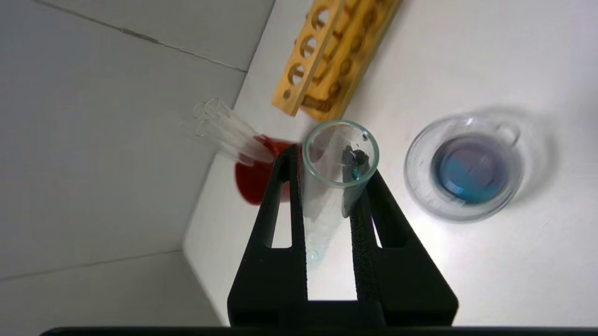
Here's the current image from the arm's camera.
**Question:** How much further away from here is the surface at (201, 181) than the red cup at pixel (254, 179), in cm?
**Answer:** 20.9

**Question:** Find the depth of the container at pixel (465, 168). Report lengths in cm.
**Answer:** 27.9

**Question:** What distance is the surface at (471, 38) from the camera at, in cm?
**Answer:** 28.2

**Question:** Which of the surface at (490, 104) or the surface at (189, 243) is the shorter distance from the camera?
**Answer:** surface at (490, 104)

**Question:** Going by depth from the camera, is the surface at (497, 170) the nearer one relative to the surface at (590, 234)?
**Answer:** No

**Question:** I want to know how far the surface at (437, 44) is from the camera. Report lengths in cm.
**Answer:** 30.3

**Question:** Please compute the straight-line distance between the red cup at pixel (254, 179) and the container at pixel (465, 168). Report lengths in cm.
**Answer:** 23.1

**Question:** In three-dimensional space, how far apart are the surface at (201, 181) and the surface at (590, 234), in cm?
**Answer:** 54.3

